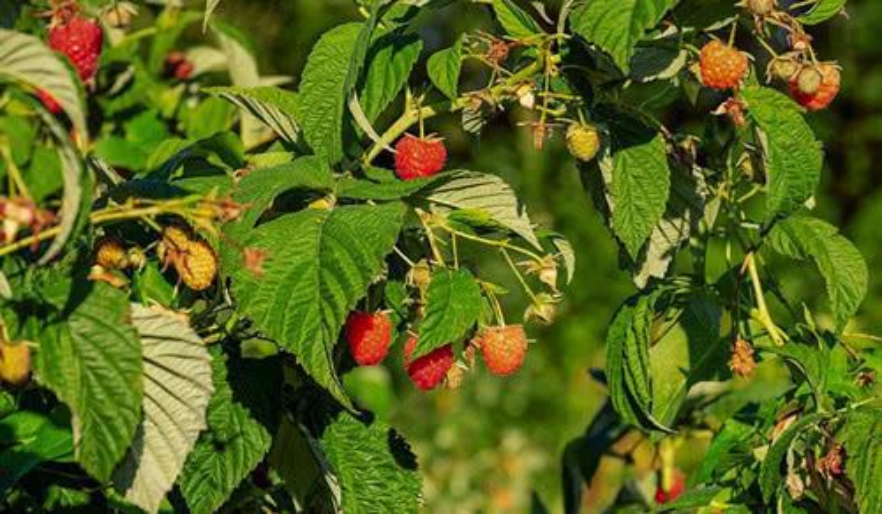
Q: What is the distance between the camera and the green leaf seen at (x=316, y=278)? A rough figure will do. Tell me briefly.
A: 85cm from the camera.
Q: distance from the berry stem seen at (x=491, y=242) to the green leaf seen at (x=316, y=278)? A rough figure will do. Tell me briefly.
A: Best guess: 8cm.
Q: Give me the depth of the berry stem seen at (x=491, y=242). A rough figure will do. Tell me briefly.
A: I'd say 90cm.
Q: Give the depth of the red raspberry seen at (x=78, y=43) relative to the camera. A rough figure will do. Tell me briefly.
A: Maybe 94cm.
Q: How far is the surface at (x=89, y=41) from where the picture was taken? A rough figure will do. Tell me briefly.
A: Roughly 94cm from the viewpoint.
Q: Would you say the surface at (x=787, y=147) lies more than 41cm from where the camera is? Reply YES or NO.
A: YES.
